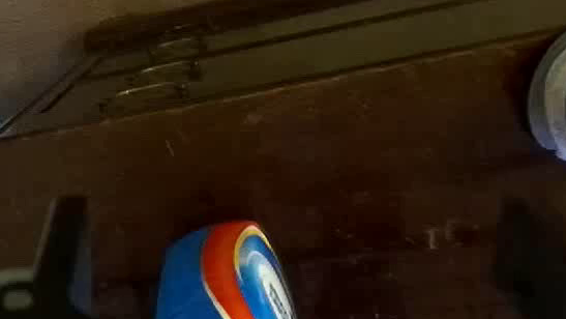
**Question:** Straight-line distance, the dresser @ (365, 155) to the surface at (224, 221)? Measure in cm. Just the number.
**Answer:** 10.3

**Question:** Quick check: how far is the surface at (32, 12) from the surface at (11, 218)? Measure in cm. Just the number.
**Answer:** 80.2

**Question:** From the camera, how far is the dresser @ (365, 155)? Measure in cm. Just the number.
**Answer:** 51.1

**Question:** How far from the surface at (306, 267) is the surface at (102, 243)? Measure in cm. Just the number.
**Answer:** 14.1

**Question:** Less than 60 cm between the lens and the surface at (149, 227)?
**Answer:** yes

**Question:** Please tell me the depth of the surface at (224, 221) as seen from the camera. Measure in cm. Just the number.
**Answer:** 51.8

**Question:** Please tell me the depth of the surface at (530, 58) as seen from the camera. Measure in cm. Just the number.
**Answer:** 49.3

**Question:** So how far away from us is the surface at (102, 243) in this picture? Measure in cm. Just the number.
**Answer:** 51.6

